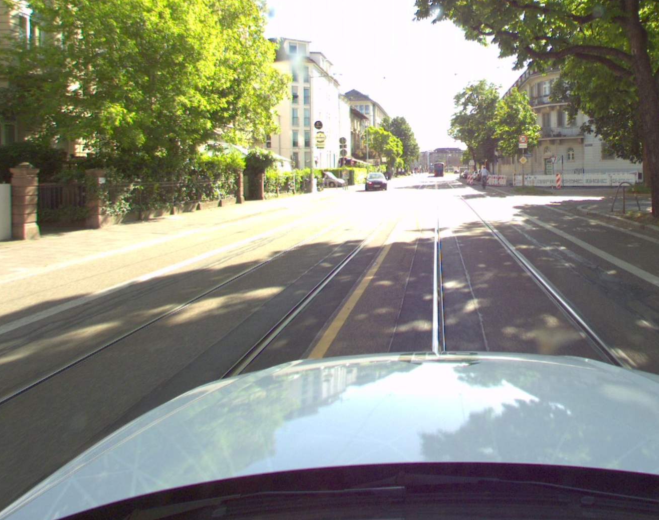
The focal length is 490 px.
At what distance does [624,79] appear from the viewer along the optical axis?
12349mm

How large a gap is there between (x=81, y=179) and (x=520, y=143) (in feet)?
84.7

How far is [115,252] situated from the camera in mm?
11727

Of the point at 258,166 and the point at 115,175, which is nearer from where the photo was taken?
the point at 115,175

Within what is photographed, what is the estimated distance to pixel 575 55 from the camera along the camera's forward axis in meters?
13.8

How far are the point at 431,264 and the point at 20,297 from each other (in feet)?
18.4

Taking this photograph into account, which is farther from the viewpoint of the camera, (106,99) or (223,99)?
(223,99)

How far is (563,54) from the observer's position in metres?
12.6

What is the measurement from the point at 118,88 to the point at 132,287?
12062 millimetres

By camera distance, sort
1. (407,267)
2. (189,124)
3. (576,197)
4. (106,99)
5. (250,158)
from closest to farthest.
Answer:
(407,267), (106,99), (189,124), (576,197), (250,158)

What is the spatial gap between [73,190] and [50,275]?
1006 cm

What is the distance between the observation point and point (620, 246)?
28.6 ft

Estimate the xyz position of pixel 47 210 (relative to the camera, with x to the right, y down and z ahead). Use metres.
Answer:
(-7.81, -1.58, 15.93)

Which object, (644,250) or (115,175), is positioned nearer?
(644,250)

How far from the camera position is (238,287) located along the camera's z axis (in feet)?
23.4

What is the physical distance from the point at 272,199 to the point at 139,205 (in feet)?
36.8

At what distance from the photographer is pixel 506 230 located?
11603 millimetres

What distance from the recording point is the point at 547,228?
11595 millimetres

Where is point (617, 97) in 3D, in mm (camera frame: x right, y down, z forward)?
(9832, -5350, 14486)

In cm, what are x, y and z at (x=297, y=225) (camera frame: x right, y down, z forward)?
(-84, -104, 1501)

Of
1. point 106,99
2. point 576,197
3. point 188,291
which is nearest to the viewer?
point 188,291

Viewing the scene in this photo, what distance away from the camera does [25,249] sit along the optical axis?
466 inches

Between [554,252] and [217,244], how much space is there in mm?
7268
